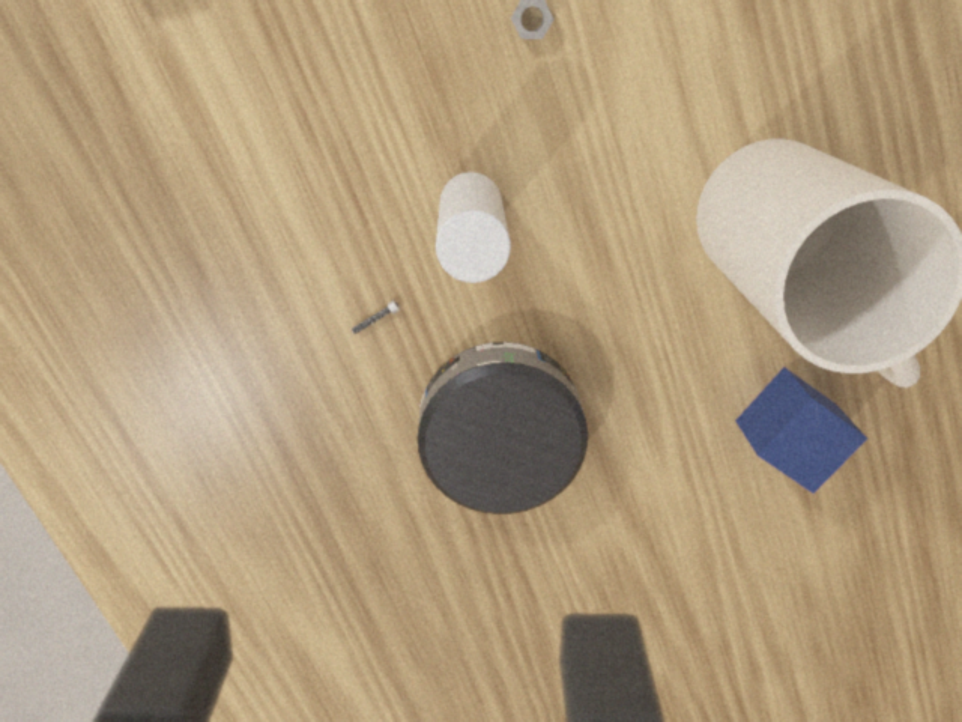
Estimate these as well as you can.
fingertips to the nut at (541, 27):
right by 3.8 cm, up by 7.0 cm and forward by 31.0 cm
TCP lateral offset to the cylinder at (472, 229):
right by 0.8 cm
end effector lateral offset to the bolt at (378, 316):
left by 4.0 cm
fingertip distance (the block at (800, 430)):
34.9 cm
